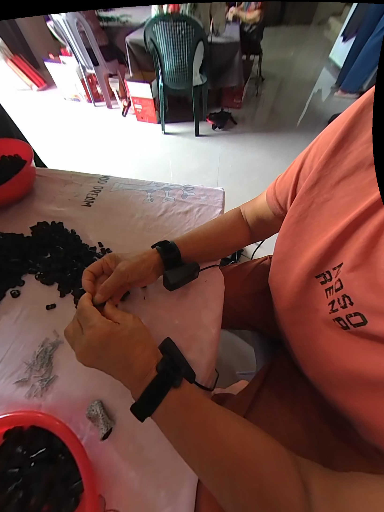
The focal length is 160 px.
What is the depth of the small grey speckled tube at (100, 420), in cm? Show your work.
Edge pixels: (90, 403), (110, 434)
Actual span ~ 5.3 cm
Apparent span = sqrt((110 - 90)**2 + (434 - 403)**2) = 37 px
Depth = focal length * actual span / apparent span = 160 * 5.3 / 37 = 22.9 cm
